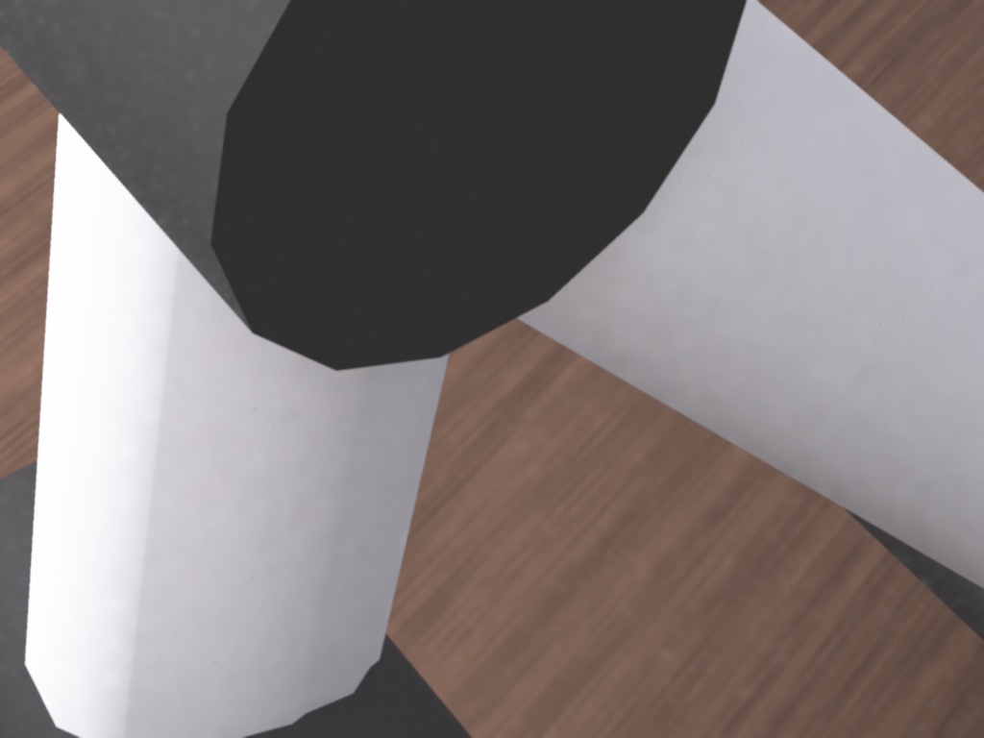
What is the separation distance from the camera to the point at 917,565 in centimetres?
56.2

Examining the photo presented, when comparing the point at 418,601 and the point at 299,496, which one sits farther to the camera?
the point at 418,601

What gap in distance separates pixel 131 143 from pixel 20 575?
0.18 m

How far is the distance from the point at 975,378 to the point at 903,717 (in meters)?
0.21

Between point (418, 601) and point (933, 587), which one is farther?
point (418, 601)

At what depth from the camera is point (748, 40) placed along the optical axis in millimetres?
383

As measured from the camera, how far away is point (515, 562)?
65.7cm

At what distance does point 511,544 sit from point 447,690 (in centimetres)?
5.9

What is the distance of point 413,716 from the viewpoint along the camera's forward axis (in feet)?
1.48

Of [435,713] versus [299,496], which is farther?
[435,713]

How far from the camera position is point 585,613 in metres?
0.65

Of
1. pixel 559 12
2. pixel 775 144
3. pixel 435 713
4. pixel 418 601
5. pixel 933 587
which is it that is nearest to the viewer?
pixel 559 12

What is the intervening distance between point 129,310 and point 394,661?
0.455 ft

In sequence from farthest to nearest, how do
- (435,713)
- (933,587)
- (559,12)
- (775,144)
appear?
(933,587)
(435,713)
(775,144)
(559,12)

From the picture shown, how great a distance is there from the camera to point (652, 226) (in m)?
0.37

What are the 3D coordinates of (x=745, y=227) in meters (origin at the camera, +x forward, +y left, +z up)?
(0.385, -0.047, 0.026)

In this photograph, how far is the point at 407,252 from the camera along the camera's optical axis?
0.33 meters

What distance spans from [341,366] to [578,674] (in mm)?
308

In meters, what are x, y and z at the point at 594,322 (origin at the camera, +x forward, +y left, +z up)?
(0.394, -0.020, 0.009)

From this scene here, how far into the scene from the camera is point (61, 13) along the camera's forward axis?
1.052 ft

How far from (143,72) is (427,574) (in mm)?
368

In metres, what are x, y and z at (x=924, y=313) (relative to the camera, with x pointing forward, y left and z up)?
(0.425, -0.089, 0.011)

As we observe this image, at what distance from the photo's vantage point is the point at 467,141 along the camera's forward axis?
0.32 m
